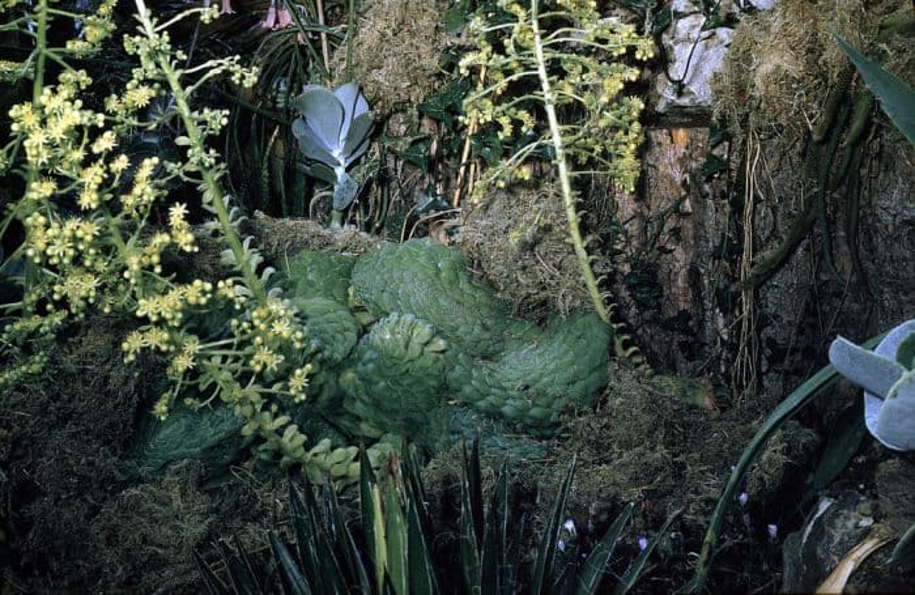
more distant of the silver-grey succulent at column 335, row 132 / the broad green leaf at column 839, row 447:
the silver-grey succulent
the silver-grey succulent at column 335, row 132 length:
0.16 m
the silver-grey succulent at column 335, row 132 real width:
0.10 m
